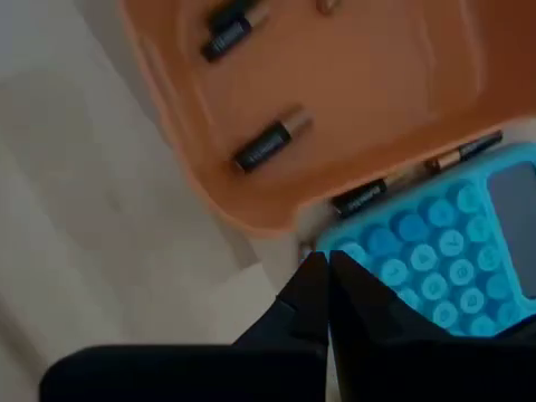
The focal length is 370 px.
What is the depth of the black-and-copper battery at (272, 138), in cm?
21.7
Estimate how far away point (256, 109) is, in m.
0.207
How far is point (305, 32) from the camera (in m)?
0.208
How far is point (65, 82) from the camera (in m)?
0.189
